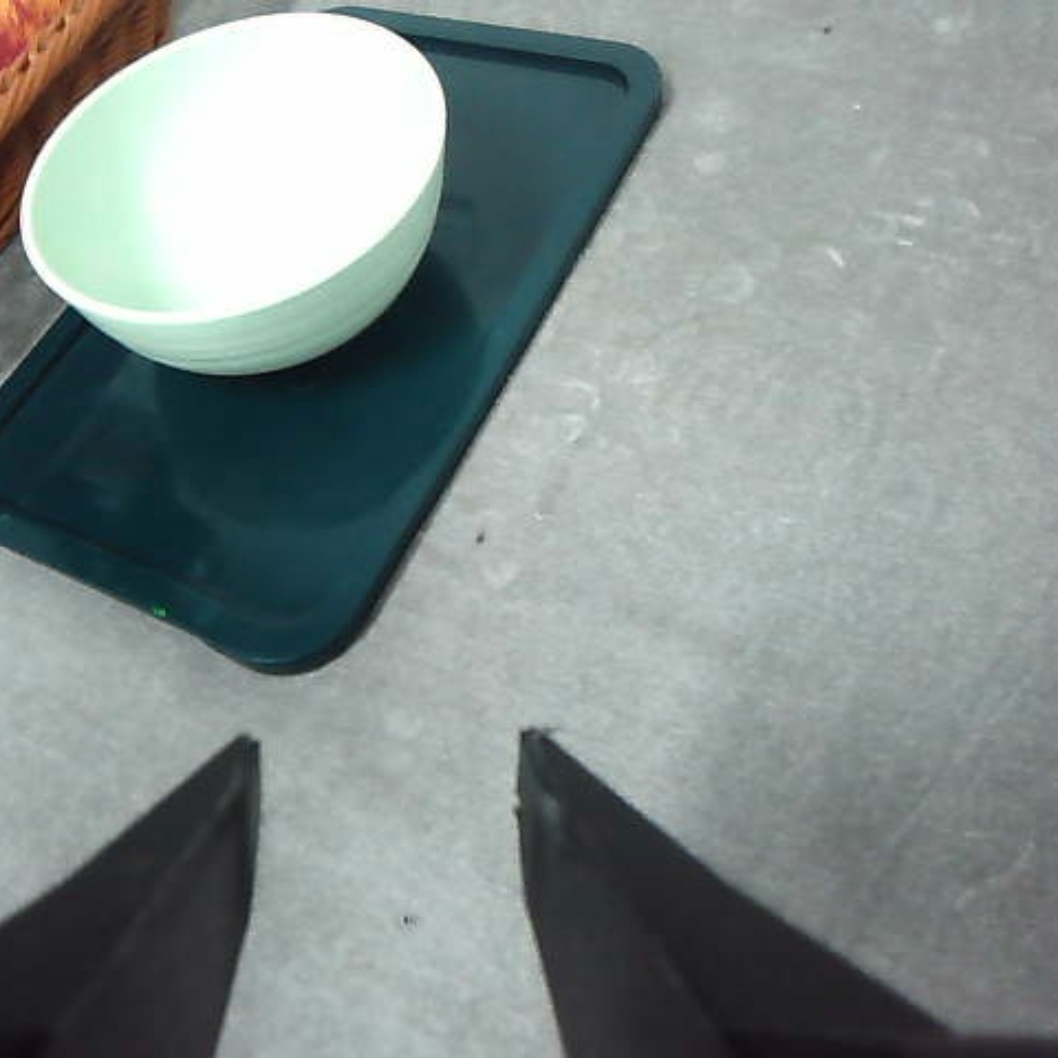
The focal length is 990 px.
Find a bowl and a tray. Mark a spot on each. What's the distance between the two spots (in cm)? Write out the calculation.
Bowl: pixel (230, 208), depth ~ 35.4 cm
Tray: pixel (250, 508), depth ~ 30.8 cm
Difference in the image plane ~ 10.8 cm
Depth difference = 35.4 - 30.8 = 4.6 cm
Distance = sqrt(difference in the image plane**2 + depth difference**2) = sqrt(10.8**2 + 4.6**2) = 11.7 cm
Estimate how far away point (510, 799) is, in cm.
25.2
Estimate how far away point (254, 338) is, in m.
0.28
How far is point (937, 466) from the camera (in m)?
0.27
